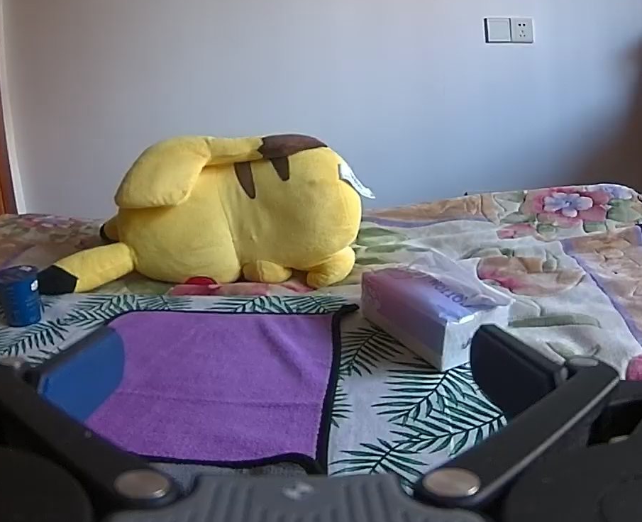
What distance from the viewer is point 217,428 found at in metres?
0.394

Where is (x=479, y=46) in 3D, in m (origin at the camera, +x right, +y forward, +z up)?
(0.505, 1.494, 0.660)

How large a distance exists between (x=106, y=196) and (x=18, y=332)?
134.7cm

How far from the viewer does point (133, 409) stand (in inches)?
16.36

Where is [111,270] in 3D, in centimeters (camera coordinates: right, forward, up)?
(-29.3, 69.8, -1.7)

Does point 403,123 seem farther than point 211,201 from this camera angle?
Yes

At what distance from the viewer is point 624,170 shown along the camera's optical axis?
1564mm

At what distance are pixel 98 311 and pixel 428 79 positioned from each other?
1282 mm

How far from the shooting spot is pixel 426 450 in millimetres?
365

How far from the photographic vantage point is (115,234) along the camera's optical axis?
88.2cm

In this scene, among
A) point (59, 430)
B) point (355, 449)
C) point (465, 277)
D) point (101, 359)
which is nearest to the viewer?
point (59, 430)

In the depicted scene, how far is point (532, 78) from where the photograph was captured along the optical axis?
1506mm

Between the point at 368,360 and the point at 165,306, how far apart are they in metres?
0.270

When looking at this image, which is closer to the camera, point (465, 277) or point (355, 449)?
point (355, 449)

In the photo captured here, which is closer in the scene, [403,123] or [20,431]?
[20,431]

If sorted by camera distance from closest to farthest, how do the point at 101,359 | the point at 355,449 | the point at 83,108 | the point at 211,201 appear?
1. the point at 101,359
2. the point at 355,449
3. the point at 211,201
4. the point at 83,108

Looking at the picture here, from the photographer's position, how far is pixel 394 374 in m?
0.465

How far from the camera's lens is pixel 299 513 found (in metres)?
0.054

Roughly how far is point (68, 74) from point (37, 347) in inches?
58.26

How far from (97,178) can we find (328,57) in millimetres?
931

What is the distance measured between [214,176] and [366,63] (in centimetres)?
99.8

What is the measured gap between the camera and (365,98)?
159.0 cm

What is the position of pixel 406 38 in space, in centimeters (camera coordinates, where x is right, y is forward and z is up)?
(27.2, 151.1, 68.3)
